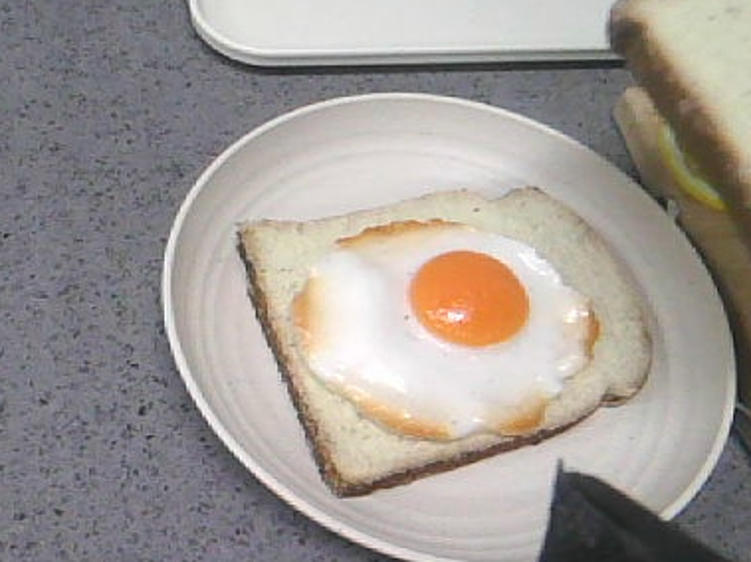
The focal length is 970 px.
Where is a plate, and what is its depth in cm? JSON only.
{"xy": [361, 151], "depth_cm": 39.5}
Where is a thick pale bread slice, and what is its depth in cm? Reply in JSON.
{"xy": [361, 458], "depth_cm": 30.9}
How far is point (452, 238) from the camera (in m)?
0.35
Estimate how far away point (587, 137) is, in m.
0.43
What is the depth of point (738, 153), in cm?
27.3
